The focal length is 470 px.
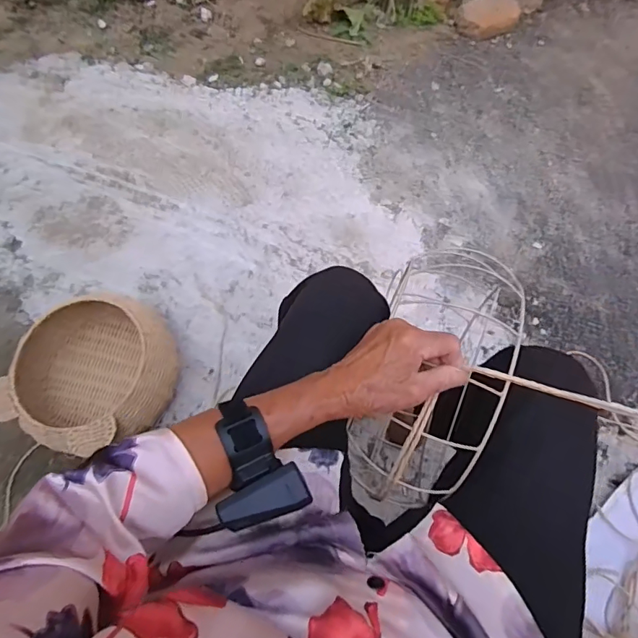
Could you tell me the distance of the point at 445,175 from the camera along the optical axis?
1274 mm

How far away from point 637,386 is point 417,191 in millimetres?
668

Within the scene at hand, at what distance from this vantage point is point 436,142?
1.332 meters

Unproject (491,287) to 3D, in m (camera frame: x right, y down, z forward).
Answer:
(0.402, -0.073, 1.104)

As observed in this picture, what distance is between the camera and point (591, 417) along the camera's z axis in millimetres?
465

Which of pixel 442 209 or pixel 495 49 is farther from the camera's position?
pixel 495 49

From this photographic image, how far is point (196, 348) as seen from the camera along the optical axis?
100.2 cm

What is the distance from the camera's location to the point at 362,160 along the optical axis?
1283 mm

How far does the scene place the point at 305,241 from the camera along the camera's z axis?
3.794 feet

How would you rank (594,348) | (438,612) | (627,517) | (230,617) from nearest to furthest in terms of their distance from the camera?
1. (230,617)
2. (438,612)
3. (627,517)
4. (594,348)

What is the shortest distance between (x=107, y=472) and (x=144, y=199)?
103.7 centimetres

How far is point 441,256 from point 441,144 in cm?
39.1

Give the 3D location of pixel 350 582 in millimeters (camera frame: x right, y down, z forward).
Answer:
(22, 184, 336)

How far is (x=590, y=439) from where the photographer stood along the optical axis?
467 mm

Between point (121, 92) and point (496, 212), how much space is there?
117.5cm

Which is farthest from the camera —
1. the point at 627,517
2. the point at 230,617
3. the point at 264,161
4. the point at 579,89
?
the point at 579,89

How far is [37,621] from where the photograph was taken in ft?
0.745

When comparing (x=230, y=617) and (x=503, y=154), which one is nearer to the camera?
(x=230, y=617)

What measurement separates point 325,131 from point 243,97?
0.991ft

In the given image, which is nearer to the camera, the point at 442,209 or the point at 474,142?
the point at 442,209

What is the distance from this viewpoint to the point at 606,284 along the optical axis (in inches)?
44.17

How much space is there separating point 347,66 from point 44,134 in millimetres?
934

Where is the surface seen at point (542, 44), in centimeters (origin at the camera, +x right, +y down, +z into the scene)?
(75.1, -92.2, 157.3)
